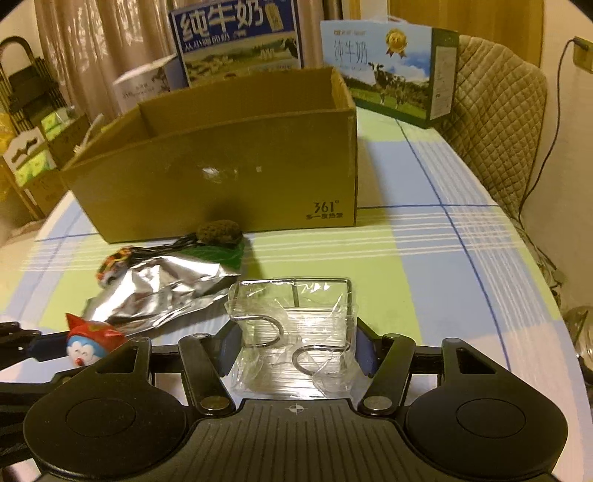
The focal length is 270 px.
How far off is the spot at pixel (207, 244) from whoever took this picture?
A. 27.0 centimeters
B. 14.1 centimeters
A
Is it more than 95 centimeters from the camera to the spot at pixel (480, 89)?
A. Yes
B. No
B
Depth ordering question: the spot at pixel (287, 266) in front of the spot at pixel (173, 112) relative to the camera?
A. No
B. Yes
B
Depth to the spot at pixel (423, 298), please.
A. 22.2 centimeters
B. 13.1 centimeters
A
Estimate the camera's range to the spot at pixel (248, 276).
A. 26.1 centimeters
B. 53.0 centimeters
A
